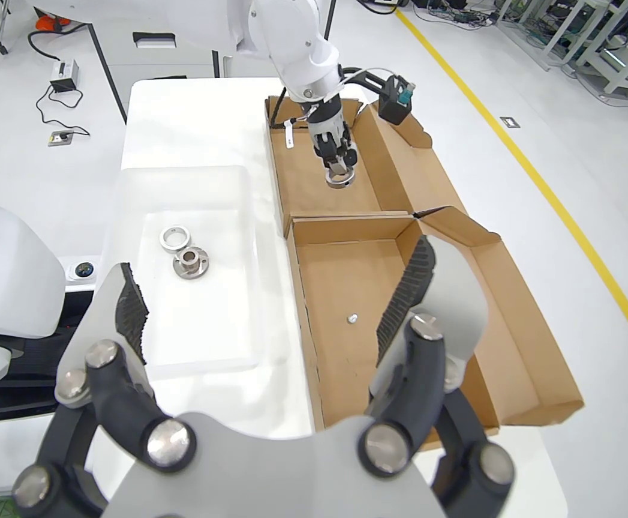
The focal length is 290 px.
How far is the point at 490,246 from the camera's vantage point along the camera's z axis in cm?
62.6

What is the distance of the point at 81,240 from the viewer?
1.159 meters

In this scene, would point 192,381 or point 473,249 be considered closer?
point 192,381

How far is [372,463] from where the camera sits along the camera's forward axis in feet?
0.184

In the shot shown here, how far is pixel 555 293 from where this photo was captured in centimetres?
149.9

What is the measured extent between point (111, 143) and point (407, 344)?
6.246 ft

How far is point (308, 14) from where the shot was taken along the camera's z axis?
278mm

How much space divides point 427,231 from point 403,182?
0.111 m

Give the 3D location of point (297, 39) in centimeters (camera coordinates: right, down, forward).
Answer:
(-1.8, -23.6, 29.8)

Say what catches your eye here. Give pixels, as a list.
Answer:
- ring [341, 181]

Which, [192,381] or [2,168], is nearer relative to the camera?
[192,381]

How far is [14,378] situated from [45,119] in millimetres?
1704

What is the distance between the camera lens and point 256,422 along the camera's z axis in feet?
1.211

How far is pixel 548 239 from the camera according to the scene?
65.54 inches

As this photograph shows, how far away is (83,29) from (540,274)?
3.599 meters

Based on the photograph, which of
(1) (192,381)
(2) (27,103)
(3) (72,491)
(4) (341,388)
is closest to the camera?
(3) (72,491)

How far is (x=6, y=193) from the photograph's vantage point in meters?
1.197

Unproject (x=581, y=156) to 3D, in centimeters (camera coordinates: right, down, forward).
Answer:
(193.6, -73.5, 212.9)
